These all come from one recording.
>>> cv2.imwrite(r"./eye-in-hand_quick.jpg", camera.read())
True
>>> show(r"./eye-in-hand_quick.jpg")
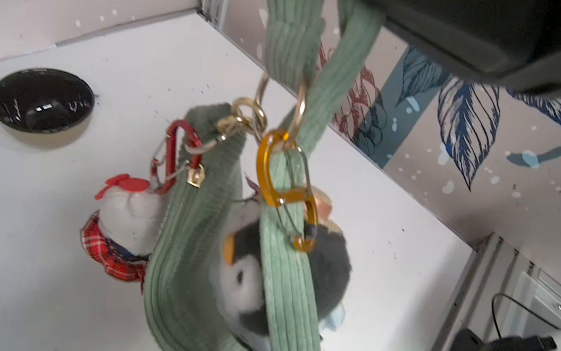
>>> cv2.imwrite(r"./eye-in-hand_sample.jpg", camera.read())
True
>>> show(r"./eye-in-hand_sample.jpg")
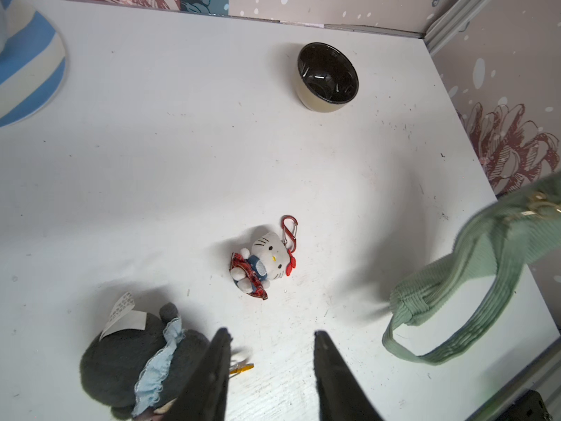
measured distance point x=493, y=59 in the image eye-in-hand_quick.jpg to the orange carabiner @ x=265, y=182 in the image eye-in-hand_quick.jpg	6.5 cm.
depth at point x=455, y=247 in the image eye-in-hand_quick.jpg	59.0 cm.
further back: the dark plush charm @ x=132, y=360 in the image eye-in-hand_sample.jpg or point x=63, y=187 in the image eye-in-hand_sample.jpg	Point x=63, y=187 in the image eye-in-hand_sample.jpg.
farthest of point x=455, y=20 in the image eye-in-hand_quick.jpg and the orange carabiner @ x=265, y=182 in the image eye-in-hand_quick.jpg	The orange carabiner @ x=265, y=182 in the image eye-in-hand_quick.jpg.
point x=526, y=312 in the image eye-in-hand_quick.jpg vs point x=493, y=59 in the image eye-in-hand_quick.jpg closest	Point x=493, y=59 in the image eye-in-hand_quick.jpg.
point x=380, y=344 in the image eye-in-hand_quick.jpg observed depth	44.0 cm.
